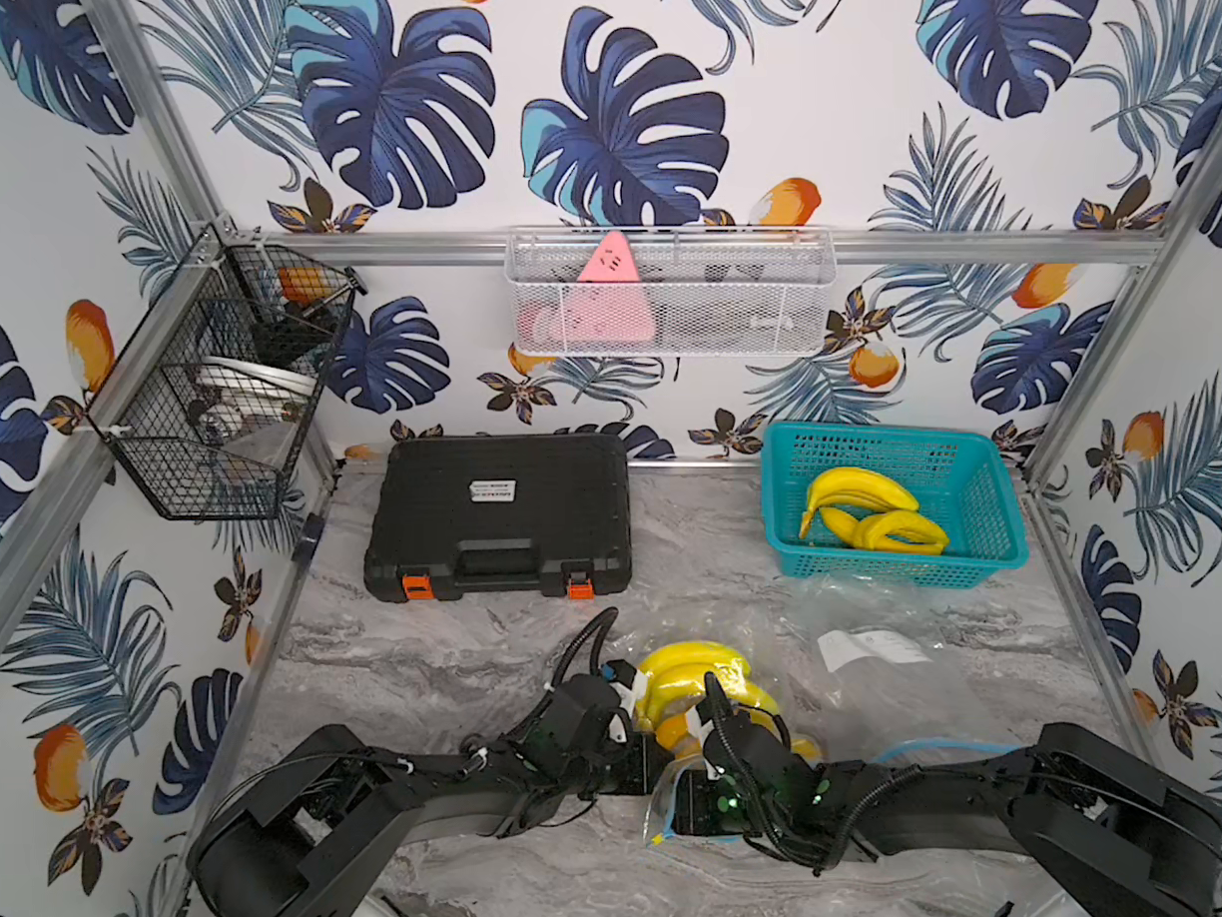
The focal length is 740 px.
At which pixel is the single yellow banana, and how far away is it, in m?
(895, 529), 1.054 m
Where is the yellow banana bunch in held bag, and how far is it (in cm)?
(852, 486), 110.7 cm
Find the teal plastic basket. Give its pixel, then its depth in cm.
(958, 480), 116.9 cm
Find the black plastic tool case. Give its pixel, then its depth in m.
(508, 517), 1.082 m
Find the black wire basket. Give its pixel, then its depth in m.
(248, 360), 0.824 m
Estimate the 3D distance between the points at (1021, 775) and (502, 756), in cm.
42.7
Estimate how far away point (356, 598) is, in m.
1.075
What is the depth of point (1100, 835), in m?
0.506
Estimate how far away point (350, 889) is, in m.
0.463
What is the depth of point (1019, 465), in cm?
127.4
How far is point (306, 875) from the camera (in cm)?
45.0
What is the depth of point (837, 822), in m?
0.632
